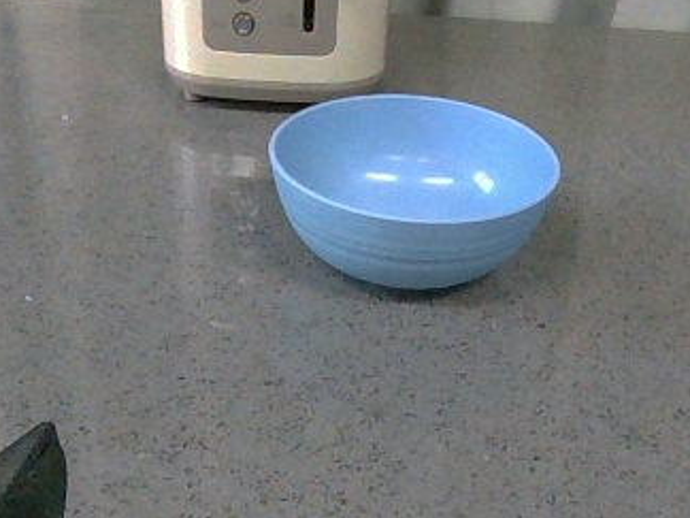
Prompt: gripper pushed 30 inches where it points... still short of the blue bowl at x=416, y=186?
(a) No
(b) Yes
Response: (a)

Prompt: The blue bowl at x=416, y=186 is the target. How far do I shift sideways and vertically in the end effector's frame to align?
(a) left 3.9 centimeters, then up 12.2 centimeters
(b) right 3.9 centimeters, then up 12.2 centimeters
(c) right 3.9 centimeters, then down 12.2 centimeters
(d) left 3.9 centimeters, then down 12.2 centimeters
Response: (c)

